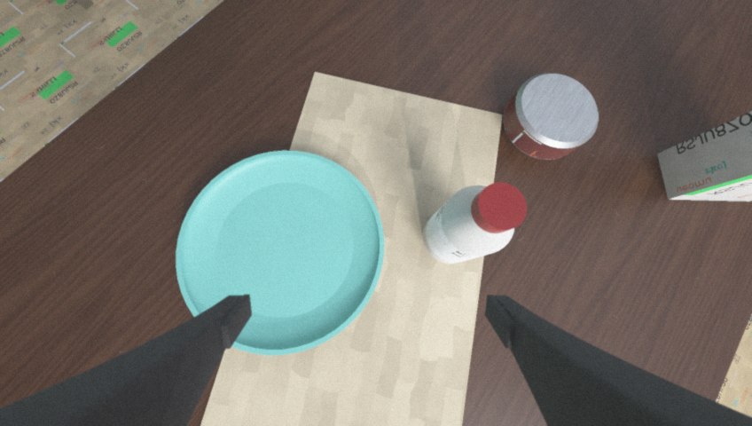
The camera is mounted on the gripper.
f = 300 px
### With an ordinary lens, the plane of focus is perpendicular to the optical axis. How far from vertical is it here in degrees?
76°.

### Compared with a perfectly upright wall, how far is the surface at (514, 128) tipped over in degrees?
0°.

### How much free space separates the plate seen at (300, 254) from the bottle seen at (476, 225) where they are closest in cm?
3.9cm.

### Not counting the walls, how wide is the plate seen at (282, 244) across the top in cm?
17.4cm.

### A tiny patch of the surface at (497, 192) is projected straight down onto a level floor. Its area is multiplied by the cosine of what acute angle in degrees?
0°.

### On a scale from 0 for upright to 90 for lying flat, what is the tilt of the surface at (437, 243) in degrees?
0°.

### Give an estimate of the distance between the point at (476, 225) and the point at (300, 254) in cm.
16.2cm.

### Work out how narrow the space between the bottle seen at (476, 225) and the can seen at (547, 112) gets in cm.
9.8cm.

